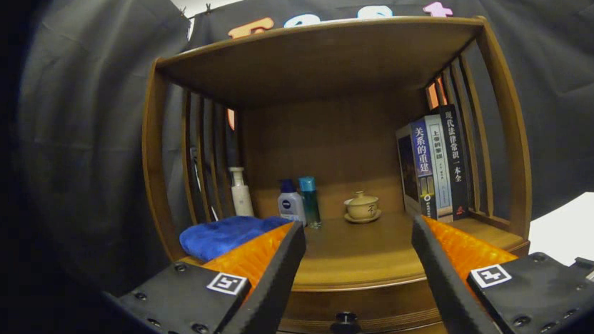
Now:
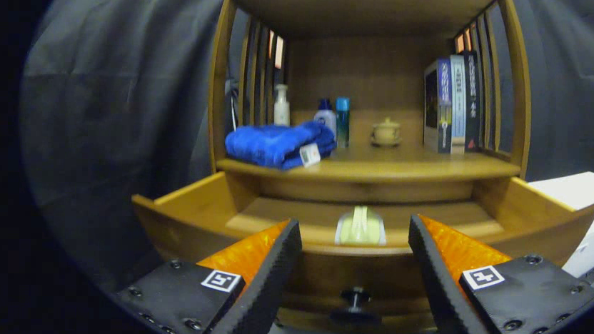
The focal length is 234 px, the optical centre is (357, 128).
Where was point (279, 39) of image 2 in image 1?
[228, 111]
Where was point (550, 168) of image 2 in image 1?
[545, 199]
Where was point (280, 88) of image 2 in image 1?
[235, 170]
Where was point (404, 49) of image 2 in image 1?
[369, 108]
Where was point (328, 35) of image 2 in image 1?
[282, 100]
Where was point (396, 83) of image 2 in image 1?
[365, 149]
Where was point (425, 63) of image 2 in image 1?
[396, 124]
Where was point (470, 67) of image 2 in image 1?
[449, 126]
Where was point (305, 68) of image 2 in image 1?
[262, 141]
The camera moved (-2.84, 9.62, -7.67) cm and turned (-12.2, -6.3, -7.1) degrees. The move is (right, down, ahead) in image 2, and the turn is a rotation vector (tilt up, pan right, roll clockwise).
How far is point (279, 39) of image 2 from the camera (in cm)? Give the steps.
In image 1: (228, 111)
Lens distortion: too large to triangulate
Estimated depth ≈ 63.6 cm
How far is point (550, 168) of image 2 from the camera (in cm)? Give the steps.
In image 1: (545, 199)
Lens distortion: too large to triangulate
Estimated depth ≈ 94.5 cm
